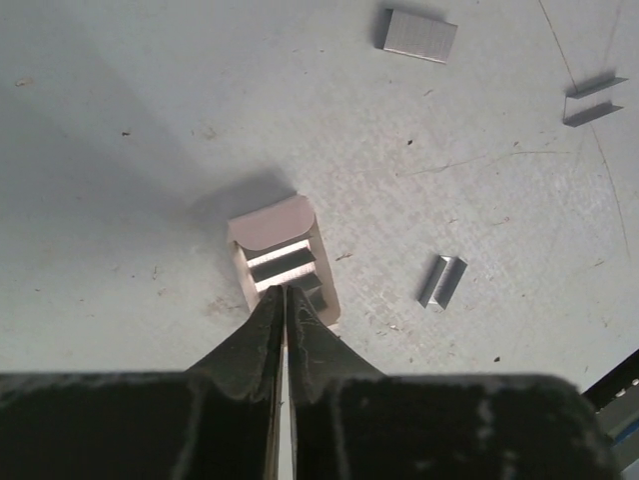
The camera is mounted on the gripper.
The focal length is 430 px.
Depth reading at the surface at [125, 157]?
Answer:
133 mm
depth from camera for the surface at [13, 288]
Answer:
138 mm
Is distance camera to the surface at [345, 360] smaller than 40 mm? Return a boolean.
Answer:
False
Looking at this photo, what's the depth of the surface at [476, 182]?
Answer:
192 mm
